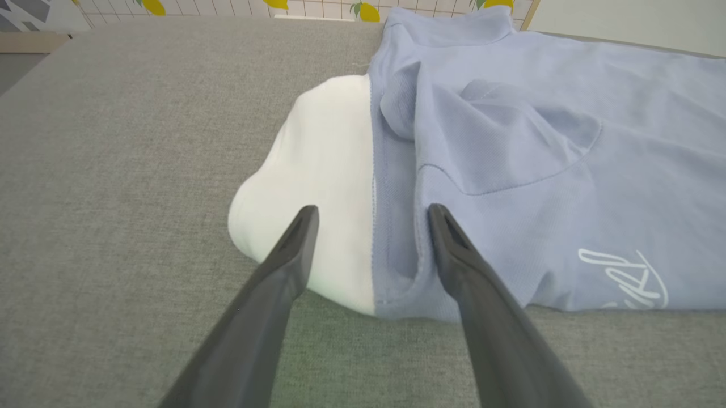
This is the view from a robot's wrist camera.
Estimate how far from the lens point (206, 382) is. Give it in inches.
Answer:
The depth of point (206, 382) is 2.0 inches.
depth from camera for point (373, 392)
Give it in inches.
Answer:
The estimated depth of point (373, 392) from the camera is 4.3 inches.
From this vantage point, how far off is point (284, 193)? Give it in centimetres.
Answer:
In camera coordinates, point (284, 193) has a depth of 14.7 centimetres.
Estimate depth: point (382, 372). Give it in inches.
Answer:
Point (382, 372) lies at roughly 4.5 inches from the camera.
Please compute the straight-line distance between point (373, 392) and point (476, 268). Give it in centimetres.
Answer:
Measured in 3D, the distance from point (373, 392) to point (476, 268) is 7.4 centimetres.
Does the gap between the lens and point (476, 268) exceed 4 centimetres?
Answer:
Yes.
